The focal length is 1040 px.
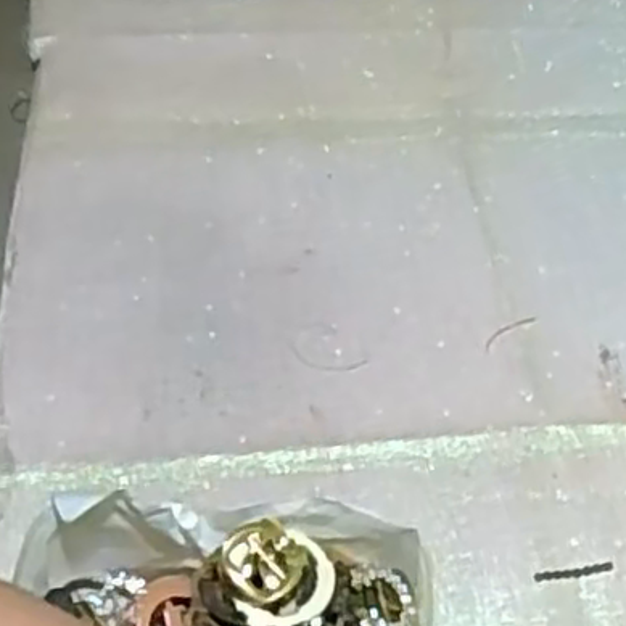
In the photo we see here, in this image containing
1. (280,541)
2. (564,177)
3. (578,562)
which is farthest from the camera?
(564,177)

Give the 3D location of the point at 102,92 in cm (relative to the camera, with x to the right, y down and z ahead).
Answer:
(-15.6, -16.4, 77.8)

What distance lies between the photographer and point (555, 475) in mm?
597

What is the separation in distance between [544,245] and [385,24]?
0.241 meters

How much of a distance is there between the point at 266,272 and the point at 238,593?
0.819ft

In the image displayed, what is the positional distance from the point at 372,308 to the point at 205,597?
0.241 m

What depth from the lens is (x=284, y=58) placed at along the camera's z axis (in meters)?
0.812

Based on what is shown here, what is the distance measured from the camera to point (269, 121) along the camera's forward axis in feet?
2.518

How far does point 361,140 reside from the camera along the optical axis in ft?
2.490

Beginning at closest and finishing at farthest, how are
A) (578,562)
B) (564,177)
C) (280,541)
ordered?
1. (280,541)
2. (578,562)
3. (564,177)

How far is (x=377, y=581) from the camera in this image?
1.619ft

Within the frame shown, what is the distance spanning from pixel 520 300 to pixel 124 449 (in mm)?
265

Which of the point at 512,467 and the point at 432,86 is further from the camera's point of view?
the point at 432,86

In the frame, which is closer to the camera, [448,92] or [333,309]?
[333,309]

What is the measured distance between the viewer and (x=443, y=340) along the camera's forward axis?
65.5cm

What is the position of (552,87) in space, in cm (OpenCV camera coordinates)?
(18.4, -17.3, 78.8)

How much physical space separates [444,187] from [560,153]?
9.5 centimetres

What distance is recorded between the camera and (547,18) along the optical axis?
0.823 meters

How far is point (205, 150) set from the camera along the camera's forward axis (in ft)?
2.454

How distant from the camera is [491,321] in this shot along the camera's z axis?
2.174 ft

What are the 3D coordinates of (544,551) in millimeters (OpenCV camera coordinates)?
(126, 129, 567)

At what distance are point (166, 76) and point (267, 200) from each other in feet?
0.491

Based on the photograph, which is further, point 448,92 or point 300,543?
point 448,92
